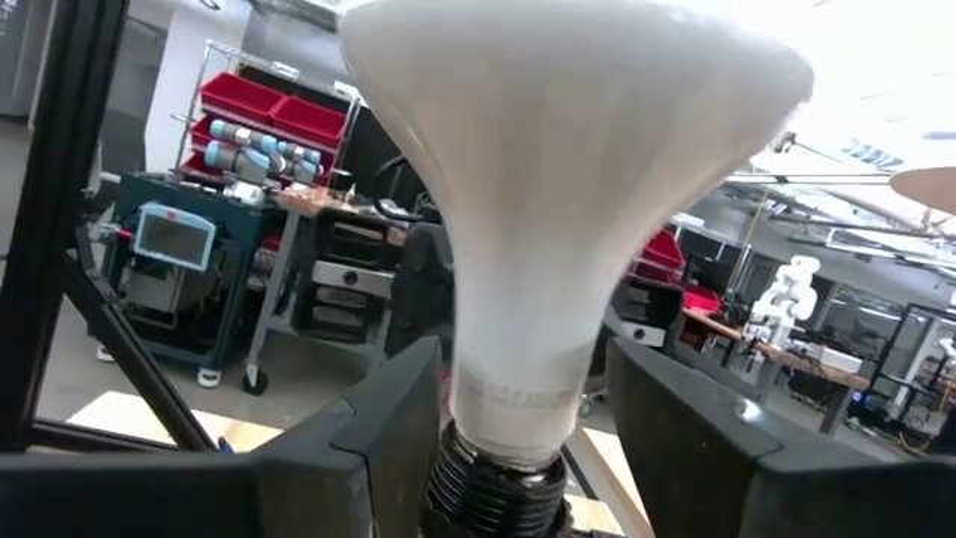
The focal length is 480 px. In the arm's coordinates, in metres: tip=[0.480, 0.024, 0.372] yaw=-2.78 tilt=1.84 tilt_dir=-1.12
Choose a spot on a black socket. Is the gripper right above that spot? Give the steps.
Black socket: at (489, 499)
Going straight down, the gripper lands at: (521, 371)
Error right in the image ≈ 0.002 m
Error up in the image ≈ 0.000 m
Image right, in the arm's axes = (cos(yaw), sin(yaw)) = (cos(-2.78), sin(-2.78)) = (-0.935, -0.354)
Image up, in the arm's axes = (-sin(yaw), cos(yaw)) = (0.354, -0.935)
Move = error right × image right + error up × image up = 0.002 × (-0.935, -0.354) + 0.000 × (0.354, -0.935) = (-0.002, -0.001) m
Target = tip + move = (0.480, 0.024) + (-0.002, -0.001) = (0.478, 0.023) m
Distance to move = √((-0.002)² + (-0.001)²) = 0.002 m
Lined up (within 0.02 m)? 0.002 < 0.02, so yes
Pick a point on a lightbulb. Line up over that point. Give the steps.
Lightbulb: at (572, 112)
Going straight down, the gripper lands at: (521, 371)
Error right in the image ≈ -0.008 m, after correcting for the viewing angle (in raw pixels, the point is right of the landing spot)
Error up in the image ≈ -0.024 m, after correcting for the viewing angle (in raw pixels, the point is above the landing spot)
Image right, in the arm's axes = (cos(yaw), sin(yaw)) = (cos(-2.78), sin(-2.78)) = (-0.935, -0.354)
Image up, in the arm's axes = (-sin(yaw), cos(yaw)) = (0.354, -0.935)
Move = error right × image right + error up × image up = -0.008 × (-0.935, -0.354) + (-0.024) × (0.354, -0.935) = (-0.001, 0.025) m
Target = tip + move = (0.480, 0.024) + (-0.001, 0.025) = (0.479, 0.049) m
Distance to move = √((-0.001)² + 0.025²) = 0.025 m
Lined up before moving (within 0.02 m)? 0.025 ≥ 0.02, so no
